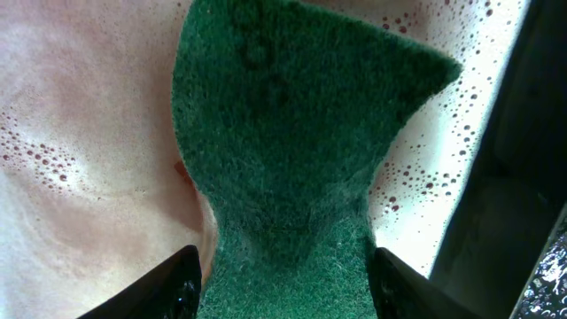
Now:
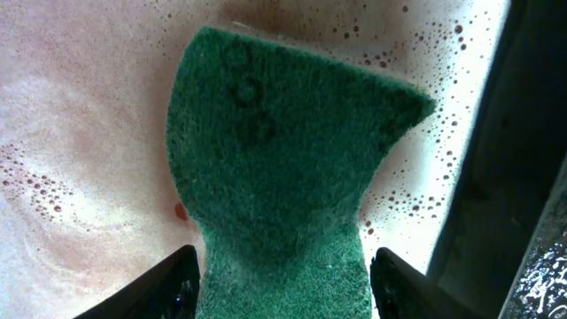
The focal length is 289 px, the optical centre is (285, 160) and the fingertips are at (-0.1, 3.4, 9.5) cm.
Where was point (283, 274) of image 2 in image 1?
[295, 252]
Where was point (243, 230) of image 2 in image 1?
[253, 205]
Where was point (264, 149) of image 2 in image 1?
[276, 116]
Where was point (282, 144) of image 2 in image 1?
[295, 111]
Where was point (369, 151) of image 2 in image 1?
[387, 120]
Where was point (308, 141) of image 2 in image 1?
[323, 107]
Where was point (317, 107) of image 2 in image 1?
[333, 70]
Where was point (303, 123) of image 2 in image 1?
[318, 87]
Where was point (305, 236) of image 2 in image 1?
[317, 211]
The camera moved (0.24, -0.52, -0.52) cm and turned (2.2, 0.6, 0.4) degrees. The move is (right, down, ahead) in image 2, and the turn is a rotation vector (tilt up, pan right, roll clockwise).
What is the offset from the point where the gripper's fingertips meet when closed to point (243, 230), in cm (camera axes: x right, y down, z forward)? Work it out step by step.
Match in image 1: (253, 205)
Lens distortion: small
Corrected for the turn = (253, 205) rotated by (-2.2, -0.6, -0.4) degrees = (250, 217)
Parallax in y = 217 - 230 = -13 px
Pixels from centre = 217 - 160 = 57 px
Depth = (focal length * move down - pixels from centre * move ahead) / parallax = (289 * (-0.52) - 57 * (-0.52)) / (-13) = (-150.28 - (-29.64)) / (-13) = -120.64 / (-13) = 9.3 cm
Right of the camera = (x - centre x) * depth / focal length = (243 - 285) * 9.3 / 289 = -1.4 cm
Down from the camera = (y - centre y) * depth / focal length = (230 - 160) * 9.3 / 289 = 2.3 cm
From the fingertips = (right, down, depth) - fingertips = (-1.4, 2.3, 9.3) - (-0.1, 3.4, 9.5) = (-1.3, -1.1, -0.2) cm
Is that point where the fingertips would close? maybe
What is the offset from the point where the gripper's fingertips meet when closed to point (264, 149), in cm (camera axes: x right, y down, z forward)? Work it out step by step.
Match in image 1: (276, 116)
Lens distortion: small
Corrected for the turn = (276, 116) rotated by (-2.2, -0.6, -0.4) degrees = (273, 127)
Parallax in y = 127 - 149 = -22 px
Pixels from centre = 127 - 160 = -33 px
Depth = (focal length * move down - pixels from centre * move ahead) / parallax = (289 * (-0.52) - (-33) * (-0.52)) / (-22) = (-150.28 - 17.16) / (-22) = -167.44 / (-22) = 7.6 cm
Right of the camera = (x - centre x) * depth / focal length = (264 - 285) * 7.6 / 289 = -0.6 cm
Down from the camera = (y - centre y) * depth / focal length = (149 - 160) * 7.6 / 289 = -0.3 cm
From the fingertips = (right, down, depth) - fingertips = (-0.6, -0.3, 7.6) - (-0.1, 3.4, 9.5) = (-0.5, -3.7, -1.9) cm
Is that point where the fingertips would close? no
